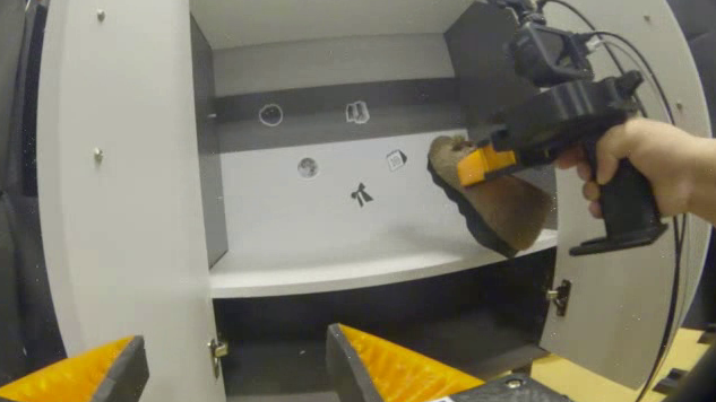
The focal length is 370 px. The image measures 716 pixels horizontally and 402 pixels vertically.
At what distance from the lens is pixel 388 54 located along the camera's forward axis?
734 millimetres

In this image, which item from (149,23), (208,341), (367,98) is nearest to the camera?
(149,23)

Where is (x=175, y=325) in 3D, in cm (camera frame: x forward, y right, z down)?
(25.8, -14.1, 12.5)

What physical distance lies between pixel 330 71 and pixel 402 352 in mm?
686

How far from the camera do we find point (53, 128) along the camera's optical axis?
12.1 centimetres

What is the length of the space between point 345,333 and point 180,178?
0.790ft

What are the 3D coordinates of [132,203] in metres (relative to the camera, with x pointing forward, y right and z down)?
(0.203, -0.146, 0.005)

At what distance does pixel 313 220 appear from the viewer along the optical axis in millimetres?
713

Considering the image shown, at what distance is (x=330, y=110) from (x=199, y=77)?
282 mm

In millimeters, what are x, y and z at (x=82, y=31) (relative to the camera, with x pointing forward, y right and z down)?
(138, -150, -111)

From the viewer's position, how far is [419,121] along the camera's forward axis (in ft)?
2.461

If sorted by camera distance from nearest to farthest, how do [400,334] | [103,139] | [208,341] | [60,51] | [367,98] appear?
[60,51] → [103,139] → [208,341] → [400,334] → [367,98]

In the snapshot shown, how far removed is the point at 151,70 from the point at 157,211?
140 mm

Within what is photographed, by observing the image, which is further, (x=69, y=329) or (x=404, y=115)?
(x=404, y=115)

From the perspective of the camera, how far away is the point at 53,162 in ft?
0.398

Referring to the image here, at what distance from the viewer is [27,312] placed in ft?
2.198

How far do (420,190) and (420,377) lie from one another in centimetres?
65.0

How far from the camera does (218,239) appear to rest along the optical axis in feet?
1.868

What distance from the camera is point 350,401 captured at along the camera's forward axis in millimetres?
121

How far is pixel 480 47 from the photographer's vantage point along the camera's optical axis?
62.4 centimetres

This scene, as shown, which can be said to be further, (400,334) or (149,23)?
(400,334)

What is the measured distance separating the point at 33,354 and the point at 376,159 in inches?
44.57
